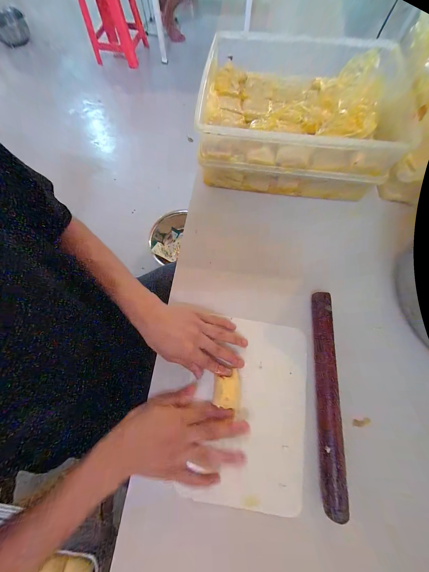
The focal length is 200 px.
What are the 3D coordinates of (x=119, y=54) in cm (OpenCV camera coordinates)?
(-69.3, -169.1, 148.4)

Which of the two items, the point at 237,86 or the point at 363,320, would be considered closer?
the point at 237,86

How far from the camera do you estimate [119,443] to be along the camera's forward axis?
0.26 meters

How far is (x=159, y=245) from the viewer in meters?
1.09

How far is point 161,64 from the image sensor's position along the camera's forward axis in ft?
5.48

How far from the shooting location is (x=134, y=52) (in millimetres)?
1558

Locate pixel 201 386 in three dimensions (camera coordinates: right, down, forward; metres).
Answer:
(-0.023, 0.177, 0.356)

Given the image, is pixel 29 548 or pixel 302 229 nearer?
pixel 29 548

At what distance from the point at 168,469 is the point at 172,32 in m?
2.91

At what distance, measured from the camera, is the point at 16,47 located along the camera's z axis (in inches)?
57.77

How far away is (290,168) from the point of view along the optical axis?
0.38 metres

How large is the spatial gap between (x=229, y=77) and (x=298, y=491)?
0.74 meters

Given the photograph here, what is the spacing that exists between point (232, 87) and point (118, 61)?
1.85 meters

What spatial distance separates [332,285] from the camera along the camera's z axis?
0.52m

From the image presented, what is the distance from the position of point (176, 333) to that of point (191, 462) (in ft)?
0.54

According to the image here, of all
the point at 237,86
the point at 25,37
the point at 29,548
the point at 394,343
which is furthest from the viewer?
the point at 25,37

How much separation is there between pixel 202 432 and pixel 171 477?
0.06 metres

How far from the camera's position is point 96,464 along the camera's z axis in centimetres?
25.0

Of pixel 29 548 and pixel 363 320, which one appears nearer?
pixel 29 548

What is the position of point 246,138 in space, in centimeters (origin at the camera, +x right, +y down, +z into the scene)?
(5.4, -24.7, 34.0)

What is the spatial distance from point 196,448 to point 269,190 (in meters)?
0.47

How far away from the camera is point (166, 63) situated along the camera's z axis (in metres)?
1.63

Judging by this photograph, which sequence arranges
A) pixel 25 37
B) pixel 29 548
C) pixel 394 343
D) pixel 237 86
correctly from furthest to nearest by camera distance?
pixel 25 37, pixel 394 343, pixel 237 86, pixel 29 548
